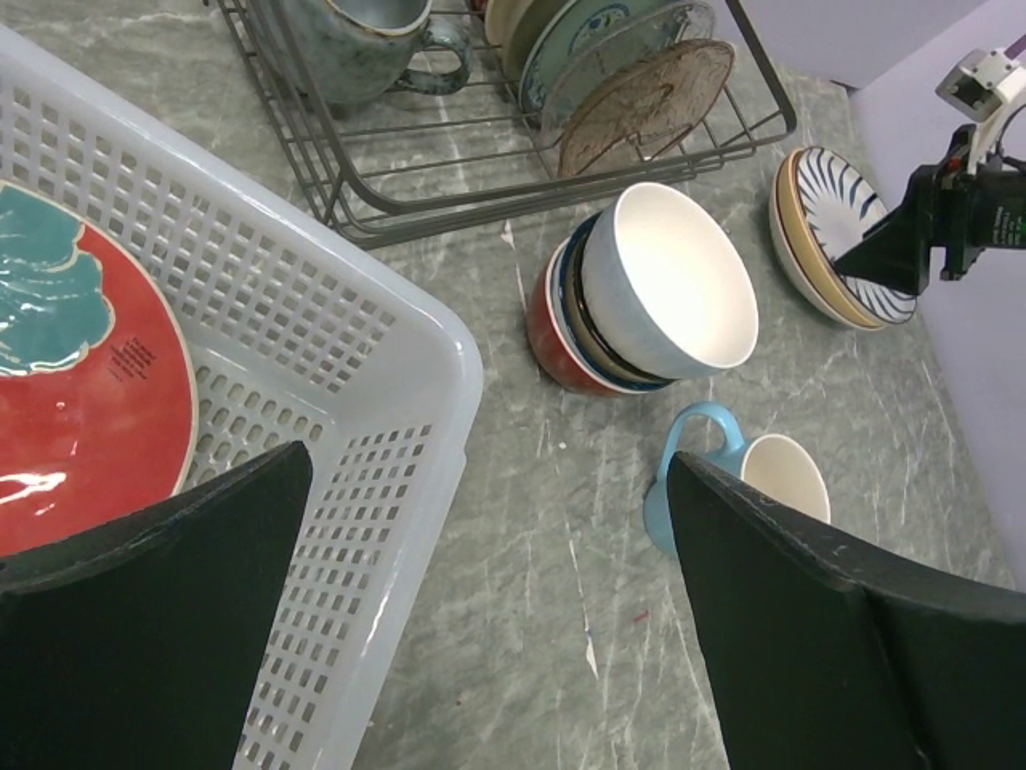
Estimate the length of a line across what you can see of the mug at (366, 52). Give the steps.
Physical size ≈ 11.1 cm
Opposite edges: (274, 52), (470, 52)
Size in pixels = 470 − 274 = 196 px
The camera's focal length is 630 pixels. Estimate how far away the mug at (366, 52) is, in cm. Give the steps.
Depth = focal length × physical size / size in pixels = 630 × 11.1 / 196 = 35.7 cm
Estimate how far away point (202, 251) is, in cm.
29.0
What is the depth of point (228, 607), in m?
0.11
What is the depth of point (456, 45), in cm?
36.9
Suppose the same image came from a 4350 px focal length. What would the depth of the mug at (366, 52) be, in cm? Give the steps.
Depth = focal length × physical size / size in pixels = 4350 × 11.1 / 196 = 246.4 cm
